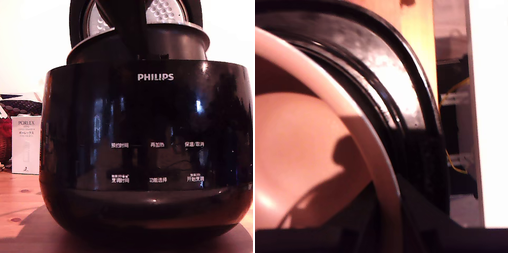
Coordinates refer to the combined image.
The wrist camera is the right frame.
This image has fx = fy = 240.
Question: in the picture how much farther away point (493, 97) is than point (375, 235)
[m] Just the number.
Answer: 0.135

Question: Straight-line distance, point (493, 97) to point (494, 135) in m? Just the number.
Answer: 0.038

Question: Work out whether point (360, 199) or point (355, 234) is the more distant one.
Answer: point (360, 199)

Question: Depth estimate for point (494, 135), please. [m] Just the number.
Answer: 0.242

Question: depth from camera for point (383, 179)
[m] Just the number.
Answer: 0.098

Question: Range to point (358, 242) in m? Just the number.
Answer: 0.074

